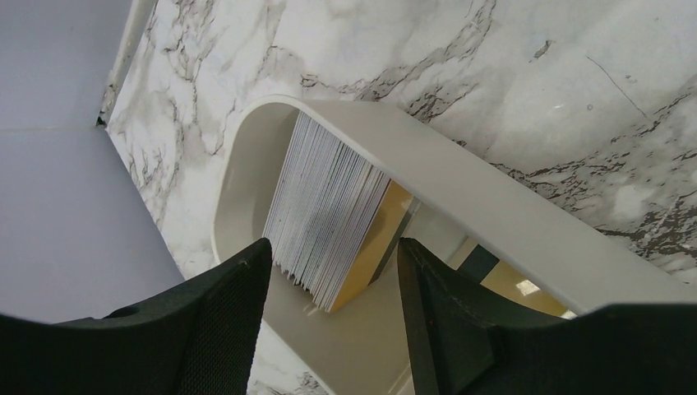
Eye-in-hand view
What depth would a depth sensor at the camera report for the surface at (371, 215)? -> It's about 145 mm away.
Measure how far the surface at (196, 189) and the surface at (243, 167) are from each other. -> Just about 177 mm.
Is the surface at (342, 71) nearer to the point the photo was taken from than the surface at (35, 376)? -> no
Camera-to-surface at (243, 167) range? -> Looks like 160 mm.
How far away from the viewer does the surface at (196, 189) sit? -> Its depth is about 313 mm.
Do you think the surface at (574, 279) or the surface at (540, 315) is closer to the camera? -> The surface at (540, 315).
